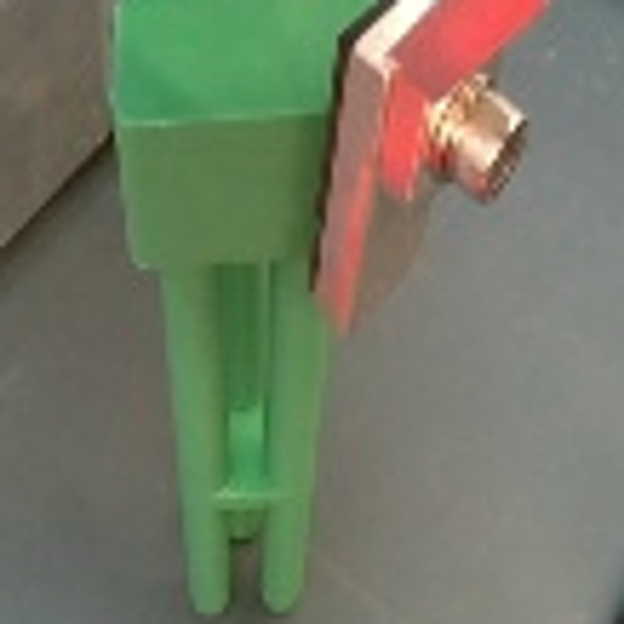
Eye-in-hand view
Q1. Checking: how far is point (77,415) from point (105,357), in metres?
A1. About 0.019 m.

Q2. How far do you reckon point (369,397) is from point (483,352), in metres?
A2. Best guess: 0.040 m.

Q3. which one is more distant point (609,94) or point (105,357)
A3. Probably point (609,94).

Q4. Can you tell how far point (369,397) is from the camera, in metres?
A4. Approximately 0.288 m.

Q5. what's the real distance point (609,94) to point (123,592)
[metres]
A5. Roughly 0.235 m.

Q6. Camera-to-point (105,334) range, in metres?
A6. 0.293 m.

Q7. What's the z-distance of point (123,592) from the camera, in metres?
A7. It's roughly 0.250 m from the lens.

